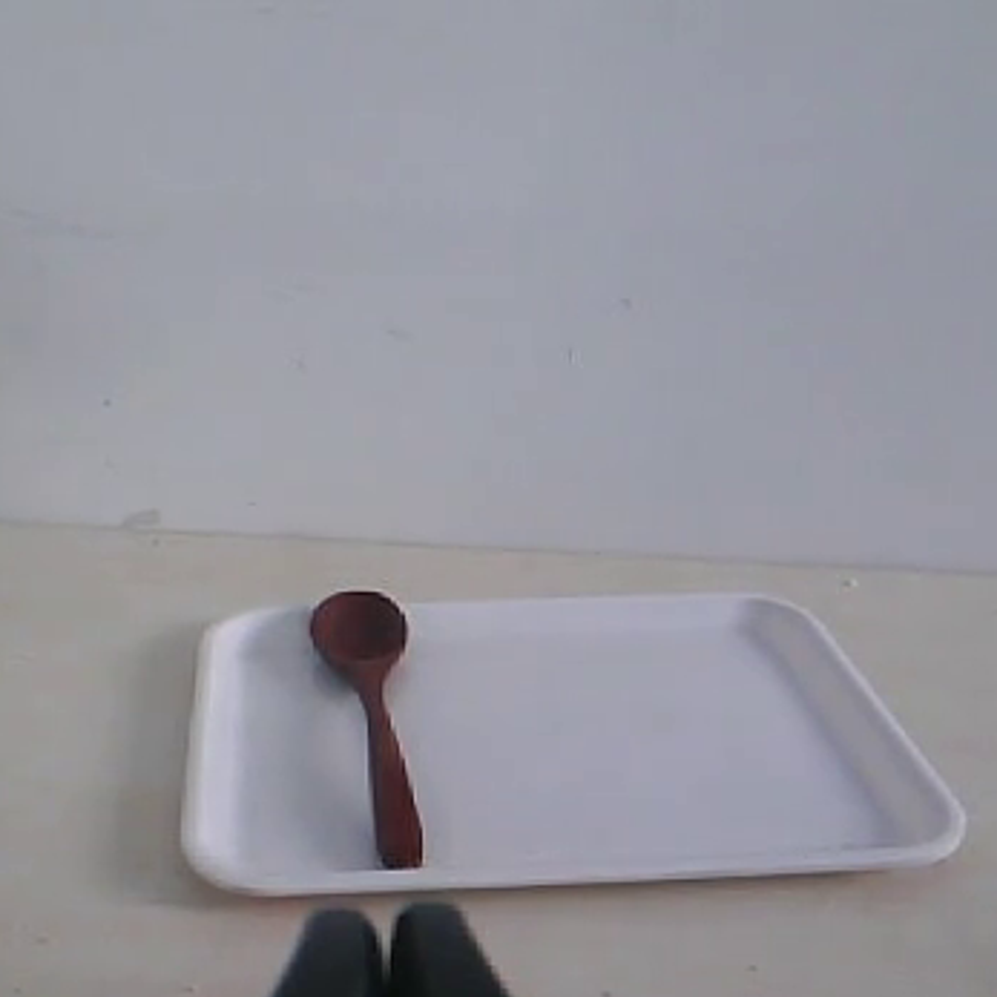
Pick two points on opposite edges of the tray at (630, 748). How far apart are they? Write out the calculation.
Actual size ~ 26.6 cm
Edge pixels: (188, 744), (912, 744)
Size in pixels = 912 - 188 = 724 px
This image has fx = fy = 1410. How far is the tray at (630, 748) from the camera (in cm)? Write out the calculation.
Depth = focal length * actual size / size in pixels = 1410 * 26.6 / 724 = 51.8 cm
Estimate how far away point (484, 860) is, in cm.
47.3
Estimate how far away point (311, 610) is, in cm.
61.2
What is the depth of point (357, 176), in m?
0.622
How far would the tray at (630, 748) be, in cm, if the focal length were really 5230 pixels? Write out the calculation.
Depth = focal length * actual size / size in pixels = 5230 * 26.6 / 724 = 192.2 cm
